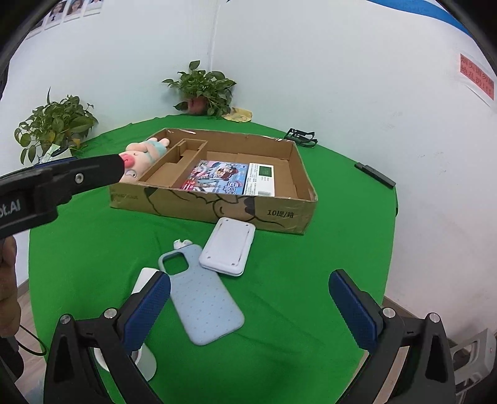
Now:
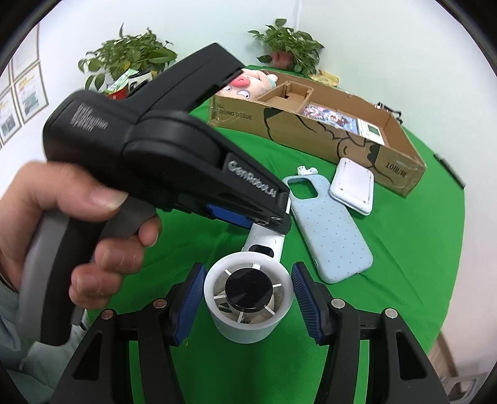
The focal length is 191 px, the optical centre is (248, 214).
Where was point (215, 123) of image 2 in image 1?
[114, 205]
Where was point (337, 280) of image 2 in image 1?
[204, 343]
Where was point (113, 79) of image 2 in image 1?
[43, 152]
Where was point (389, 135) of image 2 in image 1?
[292, 166]
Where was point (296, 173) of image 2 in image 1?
[172, 248]
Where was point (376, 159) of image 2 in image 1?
[254, 210]
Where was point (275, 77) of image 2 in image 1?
[166, 141]
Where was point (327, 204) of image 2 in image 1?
[197, 274]
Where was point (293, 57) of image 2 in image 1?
[206, 101]
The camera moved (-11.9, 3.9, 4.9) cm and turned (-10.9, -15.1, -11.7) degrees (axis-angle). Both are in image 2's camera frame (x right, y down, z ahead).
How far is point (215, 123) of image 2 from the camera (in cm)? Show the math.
Match in image 1: (114, 205)
Lens distortion: too large to triangulate
Estimated depth ≈ 35.3 cm
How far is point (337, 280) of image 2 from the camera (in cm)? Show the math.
Match in image 1: (204, 343)
Lens distortion: too large to triangulate
Estimated depth ≈ 18.0 cm
